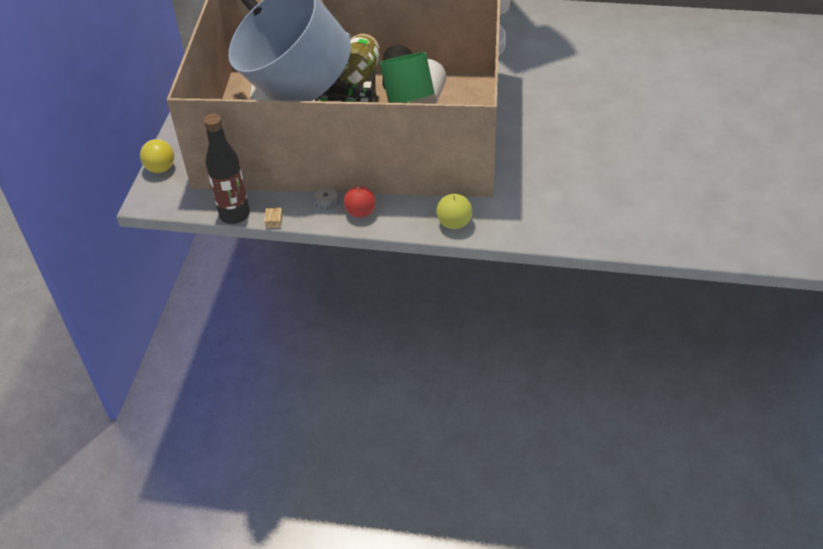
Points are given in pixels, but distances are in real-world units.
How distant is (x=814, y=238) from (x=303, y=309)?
4.514ft

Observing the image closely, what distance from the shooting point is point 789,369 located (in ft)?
8.19

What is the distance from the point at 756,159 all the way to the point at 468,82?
62.5 cm

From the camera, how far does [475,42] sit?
2109mm

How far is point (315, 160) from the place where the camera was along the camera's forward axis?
1.87 m

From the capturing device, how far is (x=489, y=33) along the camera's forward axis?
209.0 centimetres

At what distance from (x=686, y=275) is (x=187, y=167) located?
0.97m

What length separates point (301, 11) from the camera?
187.2cm

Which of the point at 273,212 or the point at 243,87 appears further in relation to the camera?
the point at 243,87

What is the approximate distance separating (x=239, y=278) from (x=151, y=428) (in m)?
0.52

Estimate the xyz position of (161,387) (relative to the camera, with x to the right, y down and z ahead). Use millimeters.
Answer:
(-645, 291, 2526)

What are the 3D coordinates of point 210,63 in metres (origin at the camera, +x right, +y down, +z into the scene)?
(-0.418, -0.438, 2.035)

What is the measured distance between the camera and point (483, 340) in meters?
2.59

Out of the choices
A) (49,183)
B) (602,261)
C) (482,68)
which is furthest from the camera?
(482,68)

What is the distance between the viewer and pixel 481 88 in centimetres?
212.7

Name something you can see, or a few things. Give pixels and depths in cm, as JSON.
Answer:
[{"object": "bottle", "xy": [225, 174], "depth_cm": 178.4}, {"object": "ball", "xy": [157, 156], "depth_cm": 193.5}]

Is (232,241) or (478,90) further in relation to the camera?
(232,241)

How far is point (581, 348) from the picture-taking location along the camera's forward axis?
2.56 meters
